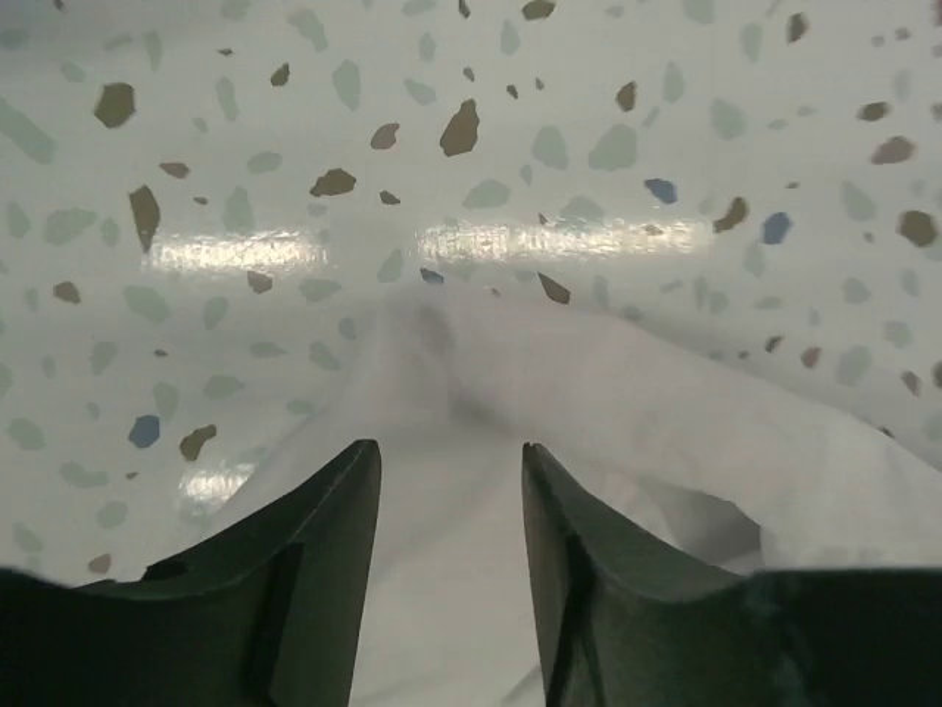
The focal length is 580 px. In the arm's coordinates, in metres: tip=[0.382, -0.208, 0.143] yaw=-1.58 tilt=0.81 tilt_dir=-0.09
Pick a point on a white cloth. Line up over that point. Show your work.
White cloth: at (462, 374)
Where the gripper would land: (437, 406)
Offset right in the picture ≈ 0.011 m
Offset up in the picture ≈ 0.013 m
Picture right, in the arm's axes = (cos(yaw), sin(yaw)) = (cos(-1.58), sin(-1.58)) = (-0.009, -1.000)
Picture up, in the arm's axes = (-sin(yaw), cos(yaw)) = (1.000, -0.009)
Move = offset right × picture right + offset up × picture up = 0.011 × (-0.009, -1.000) + 0.013 × (1.000, -0.009) = (0.013, -0.011) m
Goal = tip + move = (0.382, -0.208) + (0.013, -0.011) = (0.395, -0.219) m
Distance to move = √(0.013² + (-0.011)²) = 0.017 m
Lined up to begin with (within 0.02 m)? 0.017 < 0.02, so yes
